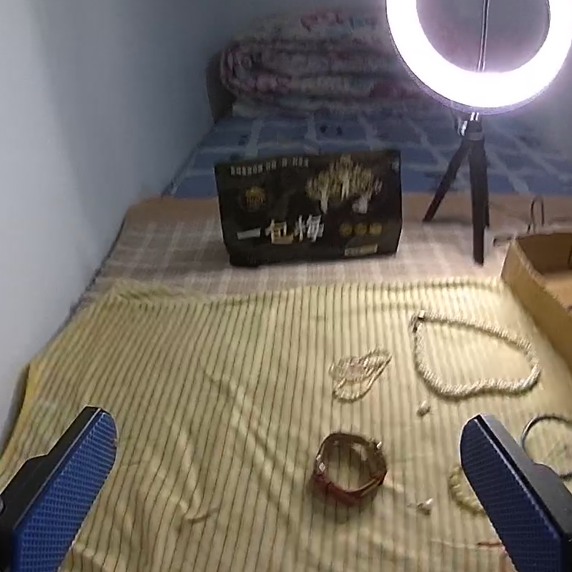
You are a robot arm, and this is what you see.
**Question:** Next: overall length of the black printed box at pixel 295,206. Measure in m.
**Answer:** It measures roughly 0.233 m.

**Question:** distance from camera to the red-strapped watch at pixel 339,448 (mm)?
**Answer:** That's 359 mm.

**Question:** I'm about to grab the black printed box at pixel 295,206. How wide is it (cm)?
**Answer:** Close to 13.6 cm.

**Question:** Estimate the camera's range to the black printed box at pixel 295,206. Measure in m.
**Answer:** Looks like 0.551 m.

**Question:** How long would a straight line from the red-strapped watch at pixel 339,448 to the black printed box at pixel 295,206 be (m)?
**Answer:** roughly 0.310 m

